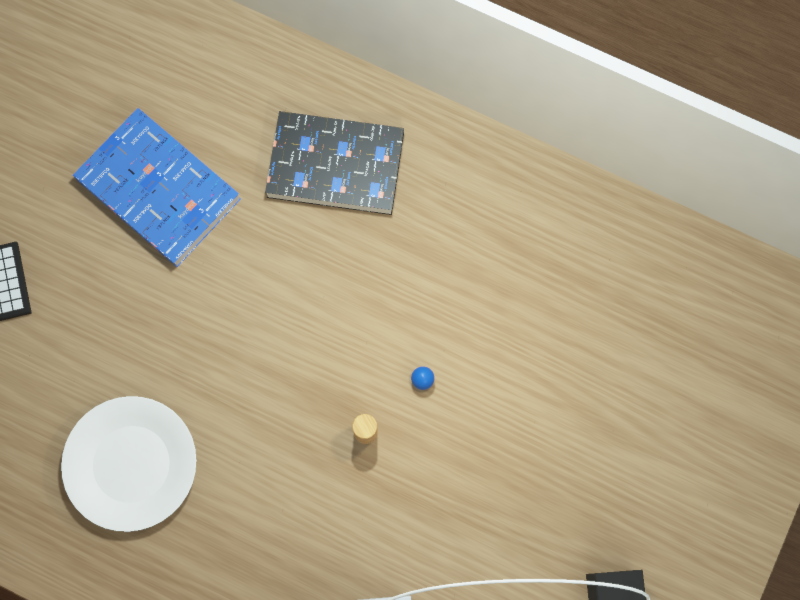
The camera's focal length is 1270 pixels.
Question: From where this photo was taken, how far away is the plate near x=128, y=463, in feet? Number only.
Answer: 7.0

Question: Depth of the ball near x=422, y=378 from the viewer, in feet? Number only.
Answer: 7.0

Question: Looking at this photo, what's the depth of the book near x=157, y=187, in feet? Number only.
Answer: 7.2

Question: Camera distance of point x=137, y=490, in feet? Number only.
Answer: 6.9

Question: What is the Euclidean distance between point x=432, y=455 and the plate near x=128, y=463, in feet? Number only.
Answer: 1.7

Question: Given 10 feet, is point x=85, y=484 nearer the camera than that? (Y/N)
Answer: Y.

Question: Tell me the distance from the viewpoint to point x=357, y=328. Measure in feet. Number only.
Answer: 7.1

